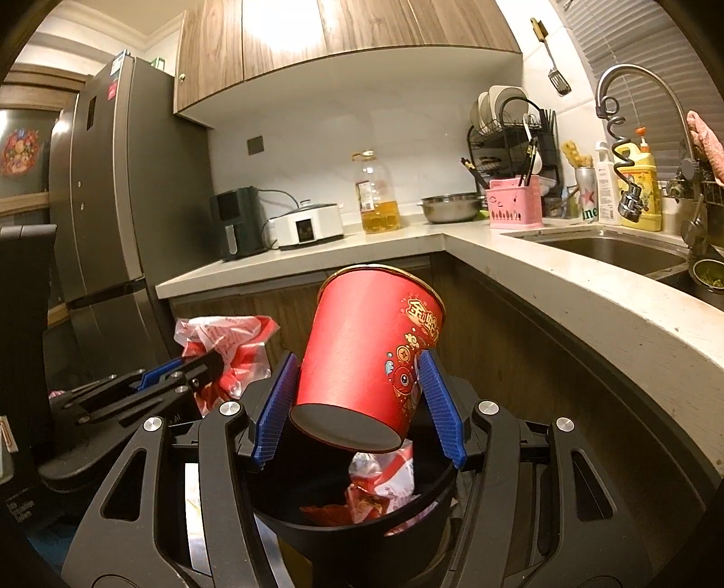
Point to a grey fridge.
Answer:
[122,204]

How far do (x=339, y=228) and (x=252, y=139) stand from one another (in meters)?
0.71

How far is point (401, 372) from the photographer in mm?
108

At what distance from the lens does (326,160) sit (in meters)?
1.19

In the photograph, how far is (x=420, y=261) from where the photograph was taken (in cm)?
74.1

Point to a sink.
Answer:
(611, 253)

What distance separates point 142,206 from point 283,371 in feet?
3.36

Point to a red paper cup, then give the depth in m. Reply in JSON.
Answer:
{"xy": [371, 344], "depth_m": 0.112}

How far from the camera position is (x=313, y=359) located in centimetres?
11.4

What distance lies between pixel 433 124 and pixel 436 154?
160 mm

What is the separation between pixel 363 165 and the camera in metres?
1.00

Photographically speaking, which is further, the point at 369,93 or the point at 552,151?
the point at 369,93

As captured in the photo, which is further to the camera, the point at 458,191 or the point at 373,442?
the point at 458,191

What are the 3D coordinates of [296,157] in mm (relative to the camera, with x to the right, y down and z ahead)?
(-295, -621, 1189)

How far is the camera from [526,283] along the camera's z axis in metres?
0.28

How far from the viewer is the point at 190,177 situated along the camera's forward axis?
1023 mm

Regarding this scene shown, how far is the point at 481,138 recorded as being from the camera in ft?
3.30

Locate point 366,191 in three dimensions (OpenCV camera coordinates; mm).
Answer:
(31, -368, 1009)

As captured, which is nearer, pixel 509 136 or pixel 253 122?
pixel 509 136

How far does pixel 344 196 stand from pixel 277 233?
0.38m
